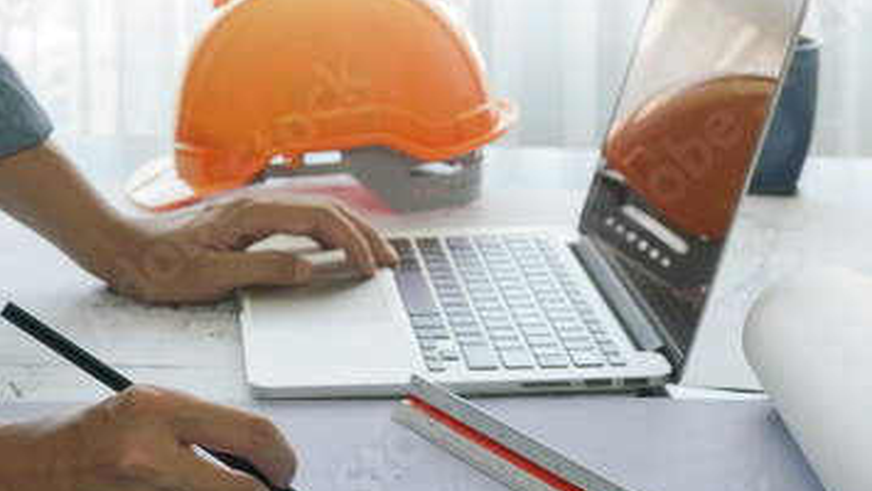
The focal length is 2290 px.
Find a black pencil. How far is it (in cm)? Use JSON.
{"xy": [124, 384], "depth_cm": 107.8}
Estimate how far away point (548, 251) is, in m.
1.337
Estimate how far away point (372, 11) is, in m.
1.418
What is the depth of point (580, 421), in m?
1.111
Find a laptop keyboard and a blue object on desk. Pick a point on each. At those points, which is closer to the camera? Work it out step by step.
Laptop keyboard: pixel (499, 305), depth ≈ 124.1 cm
Blue object on desk: pixel (789, 123), depth ≈ 145.4 cm
Comparison: 124.1 < 145.4
Closer: laptop keyboard
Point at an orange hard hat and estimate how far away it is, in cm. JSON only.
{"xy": [325, 84], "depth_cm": 142.1}
